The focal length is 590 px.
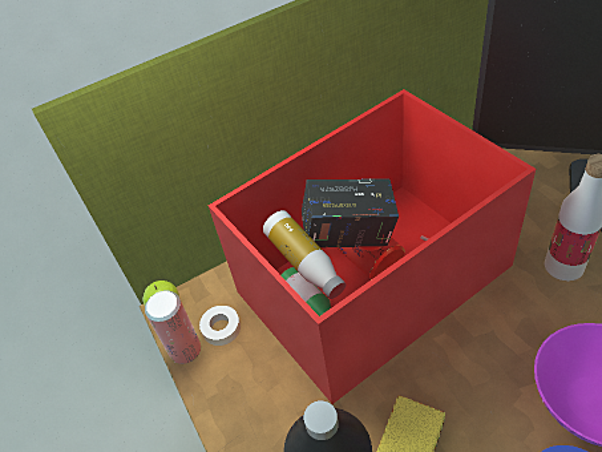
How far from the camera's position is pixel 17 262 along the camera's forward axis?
7.569 feet

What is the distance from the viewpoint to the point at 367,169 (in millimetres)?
1032

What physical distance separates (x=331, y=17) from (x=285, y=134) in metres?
0.264

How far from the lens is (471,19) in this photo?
1.358 meters

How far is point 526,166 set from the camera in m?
0.832

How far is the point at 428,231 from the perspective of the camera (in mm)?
1055

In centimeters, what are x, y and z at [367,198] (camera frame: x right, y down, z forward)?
(9.3, -3.8, 83.5)

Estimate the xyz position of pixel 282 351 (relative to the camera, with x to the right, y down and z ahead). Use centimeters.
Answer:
(-2.9, 19.7, 93.6)

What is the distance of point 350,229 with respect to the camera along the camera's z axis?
2.745 ft

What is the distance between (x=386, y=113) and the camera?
0.974m

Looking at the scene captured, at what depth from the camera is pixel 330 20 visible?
1.160 meters

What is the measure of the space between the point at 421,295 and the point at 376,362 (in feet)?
0.406

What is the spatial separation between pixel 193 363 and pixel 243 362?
8.2 centimetres

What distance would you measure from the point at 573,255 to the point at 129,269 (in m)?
0.884

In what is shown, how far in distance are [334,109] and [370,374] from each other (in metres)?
0.642

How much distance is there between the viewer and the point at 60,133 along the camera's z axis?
3.339ft

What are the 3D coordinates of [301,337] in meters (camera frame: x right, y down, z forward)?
(0.000, 0.151, 0.810)
